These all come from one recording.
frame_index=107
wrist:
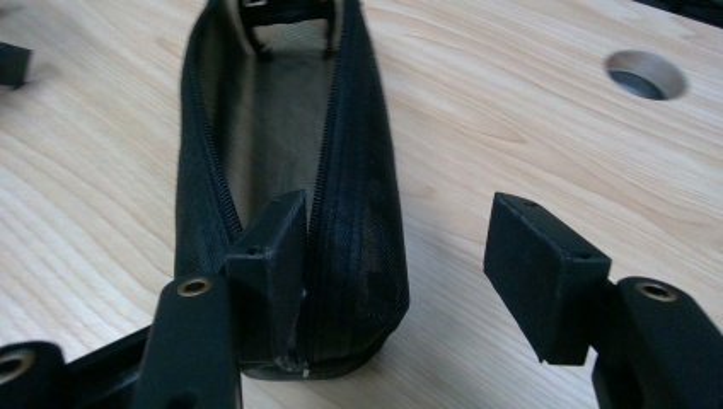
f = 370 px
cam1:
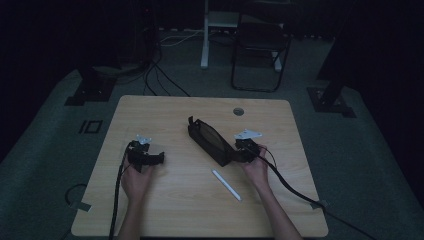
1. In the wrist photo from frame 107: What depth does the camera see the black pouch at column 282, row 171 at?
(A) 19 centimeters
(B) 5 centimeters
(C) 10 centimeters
(A)
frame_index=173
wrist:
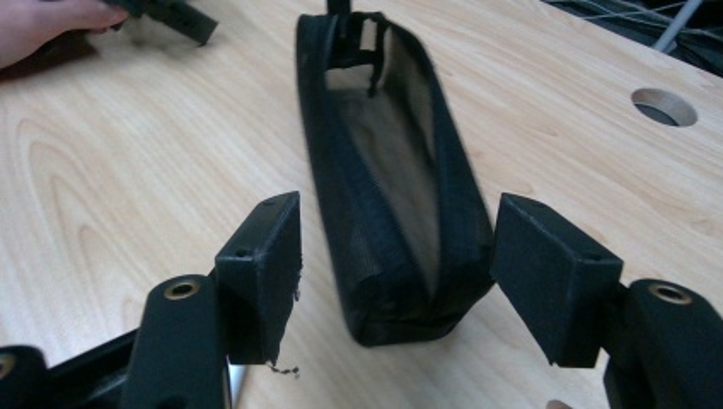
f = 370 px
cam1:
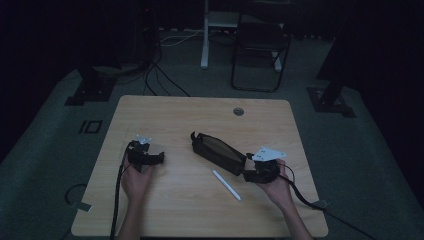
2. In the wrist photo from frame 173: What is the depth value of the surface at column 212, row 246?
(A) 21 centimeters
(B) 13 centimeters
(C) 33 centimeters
(A)
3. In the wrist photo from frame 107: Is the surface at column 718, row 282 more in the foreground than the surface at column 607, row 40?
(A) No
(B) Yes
(B)
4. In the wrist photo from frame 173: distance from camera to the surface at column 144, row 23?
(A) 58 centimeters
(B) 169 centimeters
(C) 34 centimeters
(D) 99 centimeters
(C)
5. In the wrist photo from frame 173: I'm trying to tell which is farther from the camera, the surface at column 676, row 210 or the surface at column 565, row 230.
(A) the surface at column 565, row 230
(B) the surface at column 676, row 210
(B)
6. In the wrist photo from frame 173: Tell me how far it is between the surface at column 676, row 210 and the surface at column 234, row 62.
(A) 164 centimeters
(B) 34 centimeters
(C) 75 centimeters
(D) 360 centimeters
(B)
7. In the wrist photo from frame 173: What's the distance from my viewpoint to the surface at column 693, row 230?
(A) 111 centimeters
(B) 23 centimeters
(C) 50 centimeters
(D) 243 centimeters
(B)
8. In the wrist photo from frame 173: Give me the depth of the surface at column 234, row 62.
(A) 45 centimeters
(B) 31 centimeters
(B)
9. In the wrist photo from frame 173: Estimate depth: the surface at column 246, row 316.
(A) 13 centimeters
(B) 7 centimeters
(B)
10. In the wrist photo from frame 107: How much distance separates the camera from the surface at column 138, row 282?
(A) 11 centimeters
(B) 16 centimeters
(B)
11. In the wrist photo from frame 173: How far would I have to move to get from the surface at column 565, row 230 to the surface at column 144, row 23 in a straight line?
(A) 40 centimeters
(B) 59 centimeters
(A)
